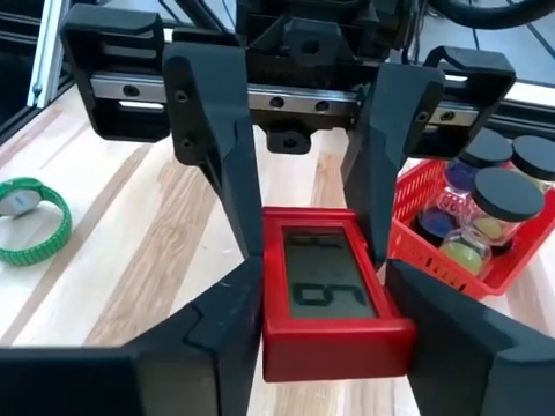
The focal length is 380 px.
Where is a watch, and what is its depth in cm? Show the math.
Pixel: (14, 198)
Edges: (4, 183), (43, 261)
Size in the image = √((43 − 4)² + (261 − 183)²) = 87 px
True size ≈ 6.9 cm
Distance from the camera = focal length × true size / size in the image = 380 × 6.9 / 87 = 30.1 cm
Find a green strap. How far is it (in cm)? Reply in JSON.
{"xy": [19, 258], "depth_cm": 27.9}
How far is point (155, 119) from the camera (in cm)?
17.8
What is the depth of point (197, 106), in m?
0.136
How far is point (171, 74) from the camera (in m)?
0.134
